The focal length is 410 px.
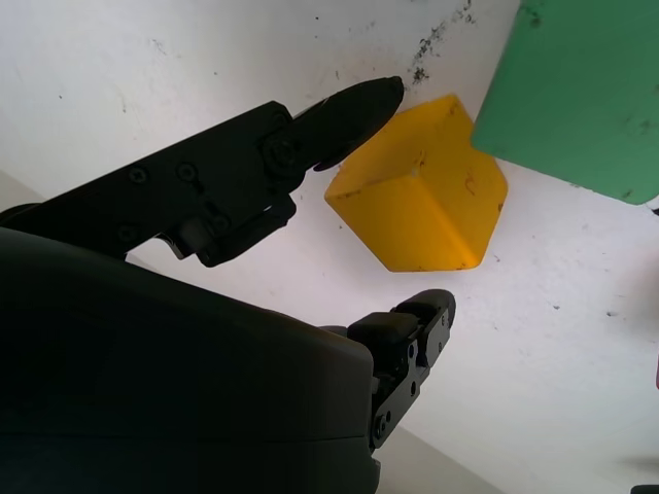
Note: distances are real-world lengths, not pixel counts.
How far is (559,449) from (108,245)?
0.48 m

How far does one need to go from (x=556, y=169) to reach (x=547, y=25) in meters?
0.04

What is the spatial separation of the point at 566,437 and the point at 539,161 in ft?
1.24

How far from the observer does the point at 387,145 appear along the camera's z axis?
6.34 inches

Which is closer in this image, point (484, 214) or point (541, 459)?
point (484, 214)

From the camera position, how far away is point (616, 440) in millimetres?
337

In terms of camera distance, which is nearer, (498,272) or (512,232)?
(512,232)

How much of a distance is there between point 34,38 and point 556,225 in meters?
0.35

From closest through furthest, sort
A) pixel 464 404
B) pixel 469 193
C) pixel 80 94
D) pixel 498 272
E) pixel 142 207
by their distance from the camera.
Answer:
pixel 142 207
pixel 469 193
pixel 498 272
pixel 80 94
pixel 464 404

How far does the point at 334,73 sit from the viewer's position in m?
0.18

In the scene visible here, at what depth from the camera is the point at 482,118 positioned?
10.6 cm

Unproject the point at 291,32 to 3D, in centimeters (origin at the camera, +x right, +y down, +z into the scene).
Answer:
(-2.0, -9.2, 17.1)

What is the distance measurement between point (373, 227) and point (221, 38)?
0.392 feet

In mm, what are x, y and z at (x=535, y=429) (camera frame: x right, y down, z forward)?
(198, 182, 402)

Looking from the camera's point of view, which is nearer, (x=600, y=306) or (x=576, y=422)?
(x=600, y=306)

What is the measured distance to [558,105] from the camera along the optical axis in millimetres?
92

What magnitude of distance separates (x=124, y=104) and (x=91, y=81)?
1.09 inches

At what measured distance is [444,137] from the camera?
14.5cm

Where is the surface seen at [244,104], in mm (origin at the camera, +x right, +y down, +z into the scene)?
(-51, -79, 222)

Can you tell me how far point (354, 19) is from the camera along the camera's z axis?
15.3cm

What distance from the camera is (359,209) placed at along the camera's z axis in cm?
16.0

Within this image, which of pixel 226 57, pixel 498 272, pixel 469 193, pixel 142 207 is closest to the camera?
pixel 142 207

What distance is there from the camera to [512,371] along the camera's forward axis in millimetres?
324
